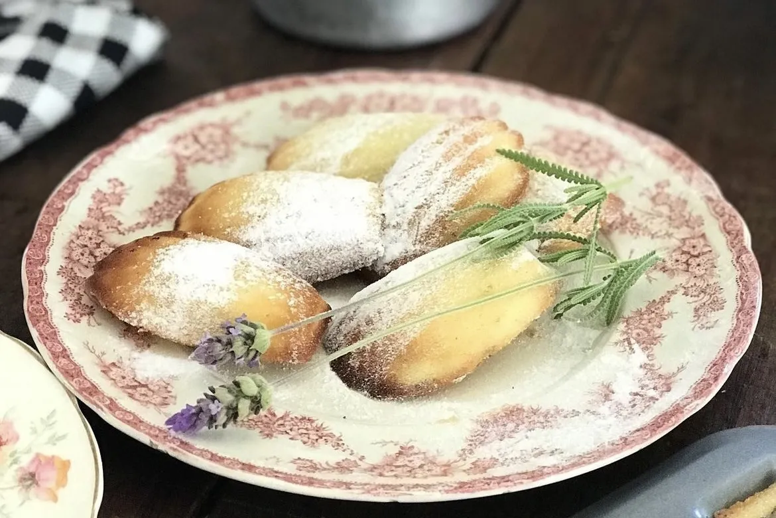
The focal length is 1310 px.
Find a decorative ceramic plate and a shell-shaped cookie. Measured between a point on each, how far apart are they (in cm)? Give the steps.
Decorative ceramic plate: pixel (452, 424), depth ≈ 41.0 cm
Shell-shaped cookie: pixel (205, 292), depth ≈ 42.5 cm
Offset in the image plane ≈ 8.9 cm
Depth offset = 42.5 - 41.0 = 1.5 cm
Straight-line distance = √(offset in the image plane² + depth offset²) = √(8.9² + 1.5²) = 9.0 cm
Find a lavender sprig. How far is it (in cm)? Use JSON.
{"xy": [223, 406], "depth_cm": 38.4}
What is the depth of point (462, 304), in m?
0.421
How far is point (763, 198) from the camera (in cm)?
55.3
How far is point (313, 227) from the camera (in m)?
0.453
